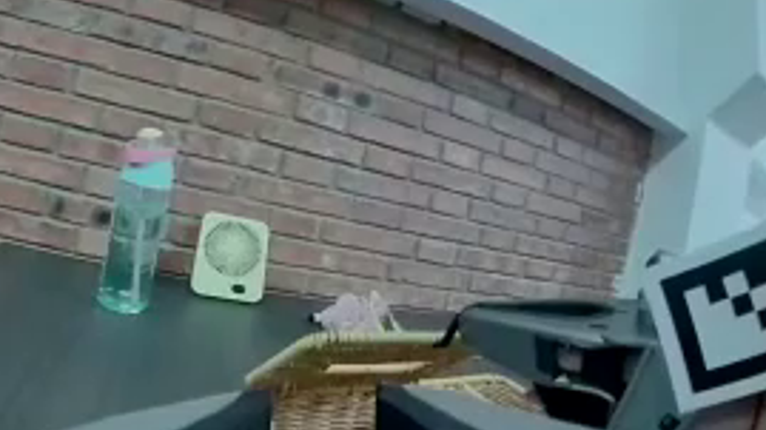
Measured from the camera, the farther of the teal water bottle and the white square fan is the white square fan.
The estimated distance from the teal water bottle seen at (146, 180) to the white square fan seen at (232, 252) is 26.8 centimeters.
